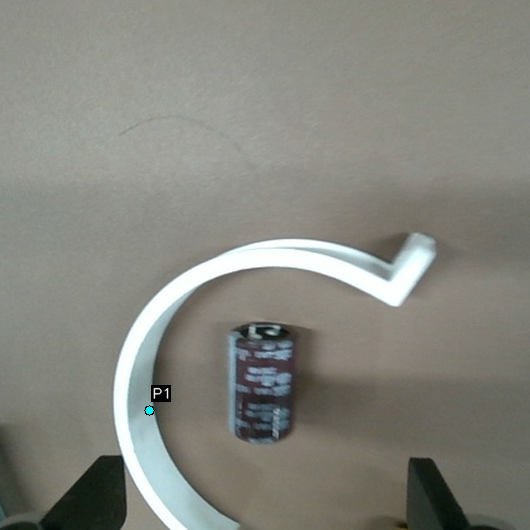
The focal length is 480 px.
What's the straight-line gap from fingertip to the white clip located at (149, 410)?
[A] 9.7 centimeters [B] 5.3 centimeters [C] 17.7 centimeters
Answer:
A
